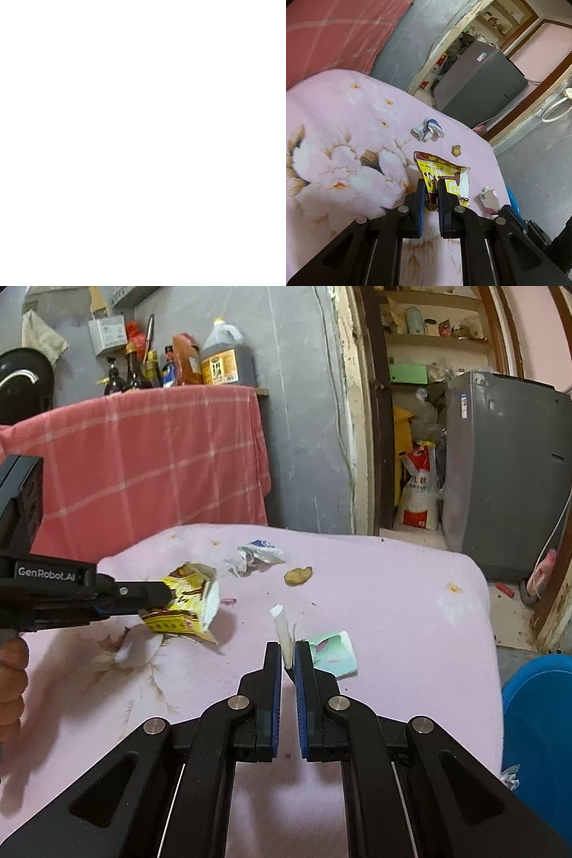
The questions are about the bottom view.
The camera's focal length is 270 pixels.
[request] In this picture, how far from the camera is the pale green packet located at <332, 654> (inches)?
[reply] Approximately 6.1 in.
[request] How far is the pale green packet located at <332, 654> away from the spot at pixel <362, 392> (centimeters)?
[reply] I get 63.6 cm.
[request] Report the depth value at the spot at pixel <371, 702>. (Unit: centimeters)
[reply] It's 12.5 cm away.
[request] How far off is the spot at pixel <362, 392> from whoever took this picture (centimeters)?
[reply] 53.2 cm.
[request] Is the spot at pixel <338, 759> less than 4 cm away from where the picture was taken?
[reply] no
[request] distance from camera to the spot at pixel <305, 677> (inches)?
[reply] That's 3.6 in.
